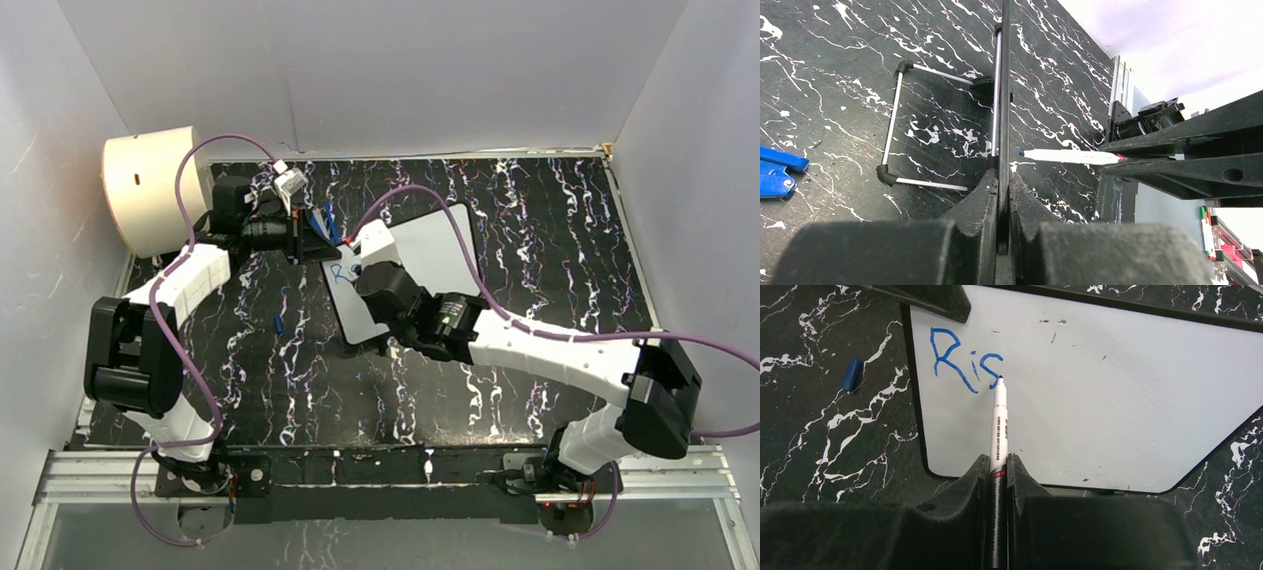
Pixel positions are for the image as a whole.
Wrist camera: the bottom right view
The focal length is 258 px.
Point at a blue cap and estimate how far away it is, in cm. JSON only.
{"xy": [852, 374], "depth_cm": 30.9}
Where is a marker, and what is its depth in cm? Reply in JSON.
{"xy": [999, 421], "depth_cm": 15.7}
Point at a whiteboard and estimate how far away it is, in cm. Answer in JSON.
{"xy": [1115, 392], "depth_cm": 21.2}
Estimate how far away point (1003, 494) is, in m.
0.12
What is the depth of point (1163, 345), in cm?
18.3
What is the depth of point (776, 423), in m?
0.29
